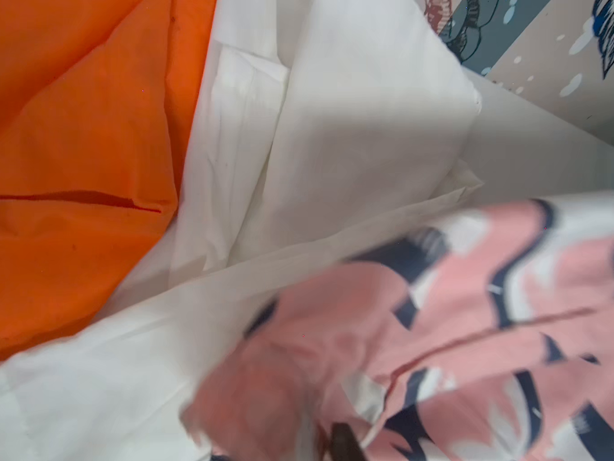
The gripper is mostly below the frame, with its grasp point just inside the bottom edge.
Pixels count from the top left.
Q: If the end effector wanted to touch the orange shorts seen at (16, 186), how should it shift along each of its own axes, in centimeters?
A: Left: 16.1 cm, then up: 4.9 cm, then forward: 10.7 cm
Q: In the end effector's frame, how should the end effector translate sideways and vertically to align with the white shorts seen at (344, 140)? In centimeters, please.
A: Right: 3.2 cm, then up: 6.3 cm
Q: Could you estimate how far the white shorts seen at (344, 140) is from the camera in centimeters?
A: Approximately 23.8 cm
